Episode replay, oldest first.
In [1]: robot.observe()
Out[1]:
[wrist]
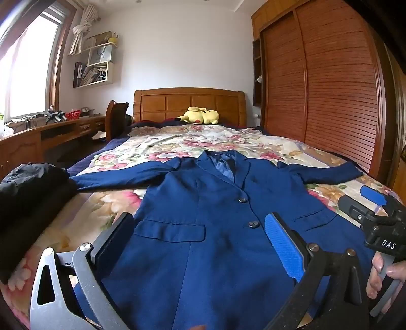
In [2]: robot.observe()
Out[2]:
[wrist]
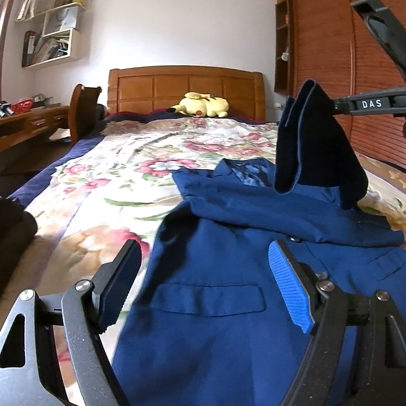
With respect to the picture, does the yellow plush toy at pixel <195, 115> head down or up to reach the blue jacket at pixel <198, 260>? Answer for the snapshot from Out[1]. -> down
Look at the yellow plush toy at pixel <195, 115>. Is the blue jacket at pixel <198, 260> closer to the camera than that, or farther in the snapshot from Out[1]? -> closer
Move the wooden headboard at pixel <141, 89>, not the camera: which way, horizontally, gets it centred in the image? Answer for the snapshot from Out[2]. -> right
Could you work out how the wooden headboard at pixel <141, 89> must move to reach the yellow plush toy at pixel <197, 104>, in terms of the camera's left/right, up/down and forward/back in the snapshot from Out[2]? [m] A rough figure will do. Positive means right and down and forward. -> (0.48, 0.20, -0.07)
